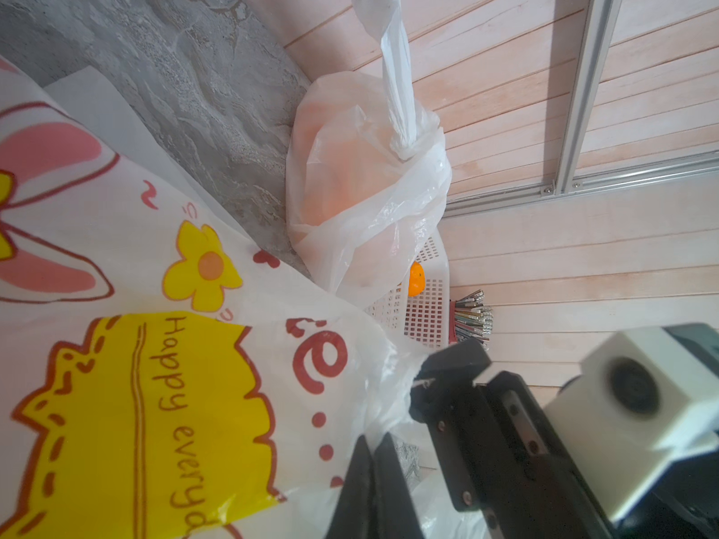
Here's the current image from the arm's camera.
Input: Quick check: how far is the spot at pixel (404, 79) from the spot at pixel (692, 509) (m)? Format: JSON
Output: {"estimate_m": 0.244}
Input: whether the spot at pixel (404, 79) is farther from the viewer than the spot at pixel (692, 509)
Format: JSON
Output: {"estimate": true}
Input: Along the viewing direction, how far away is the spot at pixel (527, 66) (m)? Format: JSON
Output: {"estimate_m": 0.455}
